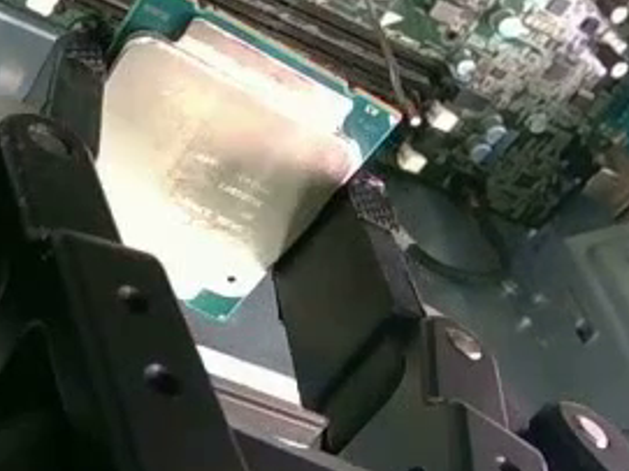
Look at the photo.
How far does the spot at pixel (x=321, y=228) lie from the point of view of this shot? approx. 151 mm
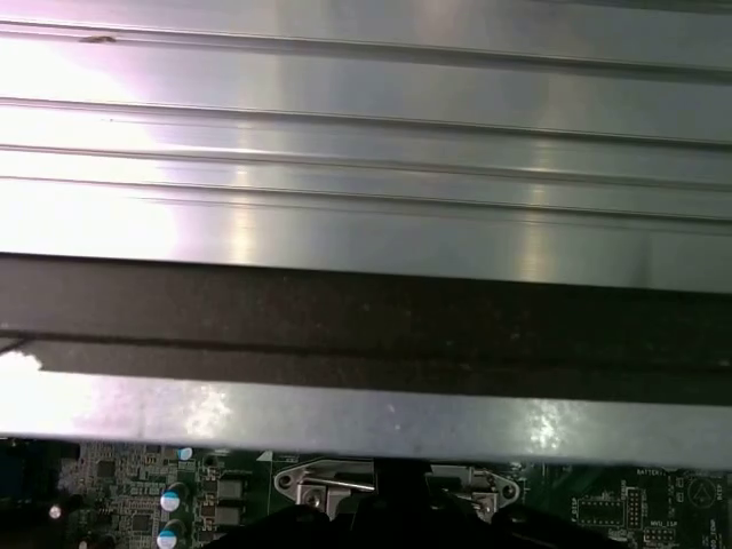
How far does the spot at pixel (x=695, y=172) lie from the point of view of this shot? approx. 229 mm
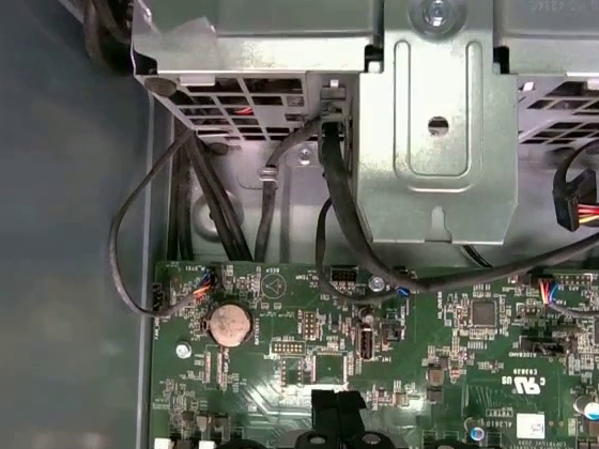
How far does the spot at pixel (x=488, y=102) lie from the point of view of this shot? approx. 127 mm
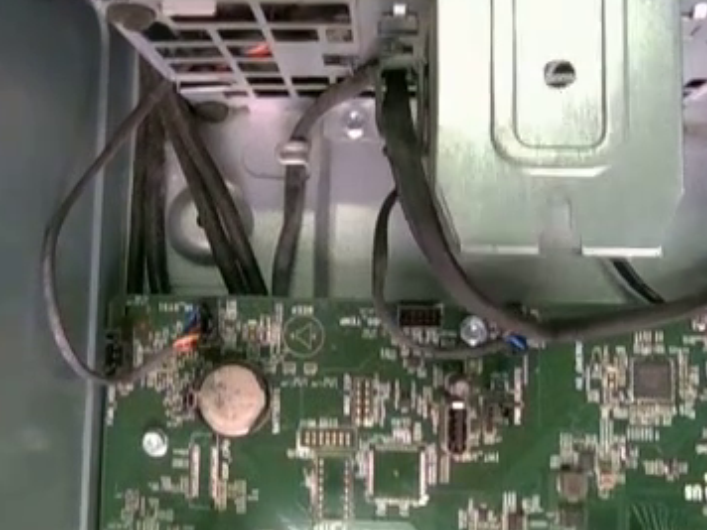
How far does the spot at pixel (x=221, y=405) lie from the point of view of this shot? approx. 231 mm
